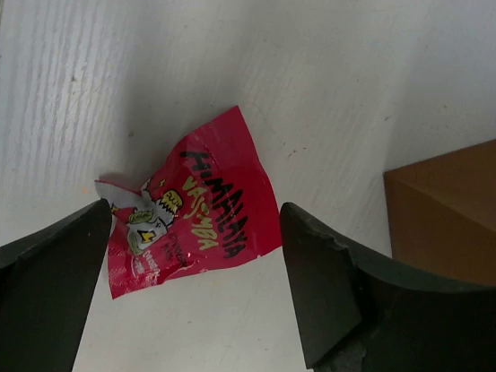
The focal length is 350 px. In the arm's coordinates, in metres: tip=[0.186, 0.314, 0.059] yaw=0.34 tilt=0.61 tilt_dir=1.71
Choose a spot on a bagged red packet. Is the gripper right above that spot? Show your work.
Bagged red packet: at (204, 216)
Going straight down, the gripper lands at: (190, 193)
Error right in the picture: about 0.007 m
Error up in the picture: about -0.014 m
Picture right, in the arm's axes = (cos(yaw), sin(yaw)) = (cos(0.34), sin(0.34)) = (0.943, 0.333)
Picture up, in the arm's axes = (-sin(yaw), cos(yaw)) = (-0.333, 0.943)
Move = error right * picture right + error up * picture up = 0.007 * (0.943, 0.333) + (-0.014) * (-0.333, 0.943) = (0.011, -0.011) m
Target = tip + move = (0.186, 0.314) + (0.011, -0.011) = (0.197, 0.303) m
Length of the move = sqrt(0.011^2 + (-0.011)^2) = 0.016 m
Lined up (within 0.02 m)? 0.016 < 0.02, so yes
